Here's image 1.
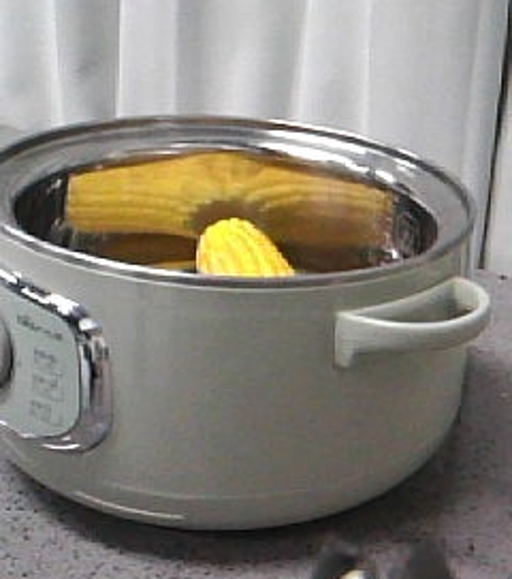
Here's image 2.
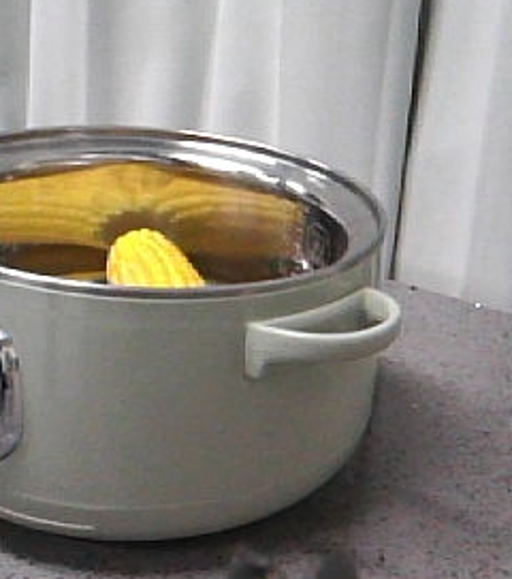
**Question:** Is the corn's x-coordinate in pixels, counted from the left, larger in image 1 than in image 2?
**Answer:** Yes

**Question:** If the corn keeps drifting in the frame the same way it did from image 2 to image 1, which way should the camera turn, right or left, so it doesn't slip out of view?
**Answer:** Right

